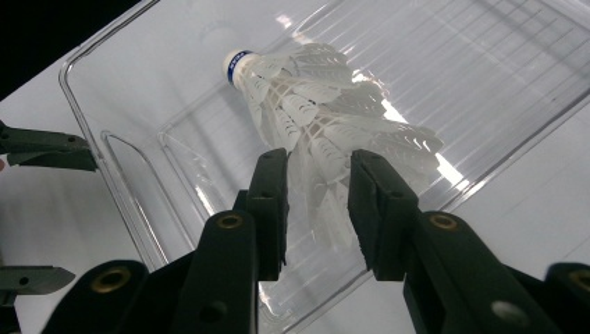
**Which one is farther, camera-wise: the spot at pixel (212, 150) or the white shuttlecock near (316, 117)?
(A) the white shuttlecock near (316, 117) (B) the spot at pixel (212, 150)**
(B)

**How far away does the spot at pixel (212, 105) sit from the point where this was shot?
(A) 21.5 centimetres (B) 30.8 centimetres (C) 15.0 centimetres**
(A)

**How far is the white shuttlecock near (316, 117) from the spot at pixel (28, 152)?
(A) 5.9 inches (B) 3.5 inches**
(A)

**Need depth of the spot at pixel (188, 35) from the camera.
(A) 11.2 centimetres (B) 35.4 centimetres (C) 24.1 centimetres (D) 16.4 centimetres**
(C)

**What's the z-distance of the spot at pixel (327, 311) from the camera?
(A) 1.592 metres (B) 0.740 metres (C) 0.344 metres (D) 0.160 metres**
(D)

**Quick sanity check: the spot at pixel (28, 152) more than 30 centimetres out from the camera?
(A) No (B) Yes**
(A)

